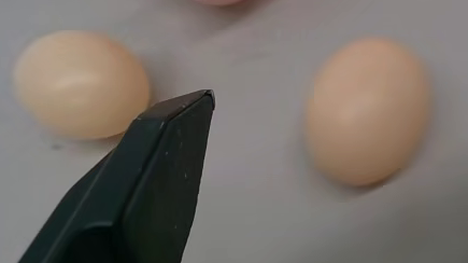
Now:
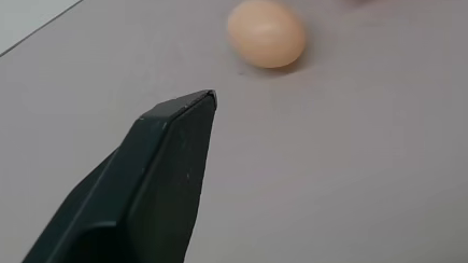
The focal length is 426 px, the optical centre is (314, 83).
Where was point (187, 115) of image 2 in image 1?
on the gripper
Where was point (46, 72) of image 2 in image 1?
out of view
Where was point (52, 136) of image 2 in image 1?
out of view
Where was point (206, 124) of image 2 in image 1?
on the gripper
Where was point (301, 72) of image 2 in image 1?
hidden
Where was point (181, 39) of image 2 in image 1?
out of view
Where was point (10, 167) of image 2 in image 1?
out of view
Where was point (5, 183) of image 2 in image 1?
out of view
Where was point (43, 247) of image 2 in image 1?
on the gripper
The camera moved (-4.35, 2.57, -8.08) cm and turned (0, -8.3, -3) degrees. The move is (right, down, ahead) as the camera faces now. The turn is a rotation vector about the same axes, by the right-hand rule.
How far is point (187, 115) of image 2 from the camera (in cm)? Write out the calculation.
Match in image 1: it moves with the camera, so can't triangulate
Estimated depth ≈ 8.2 cm
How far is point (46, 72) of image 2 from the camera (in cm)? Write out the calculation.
Match in image 1: out of view, so can't triangulate
Estimated depth ≈ 29.8 cm
